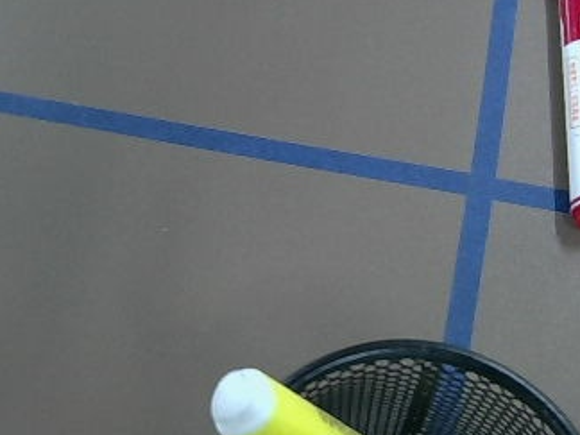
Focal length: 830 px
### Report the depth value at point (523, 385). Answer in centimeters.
Roughly 19 centimeters.

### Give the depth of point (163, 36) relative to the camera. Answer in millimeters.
Depth: 368 millimeters.

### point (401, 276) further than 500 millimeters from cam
no

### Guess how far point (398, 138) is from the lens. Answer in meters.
Point (398, 138) sits about 0.34 meters away.

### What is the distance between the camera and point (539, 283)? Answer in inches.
12 inches from the camera.

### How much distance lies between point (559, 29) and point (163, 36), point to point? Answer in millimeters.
Looks like 171 millimeters.

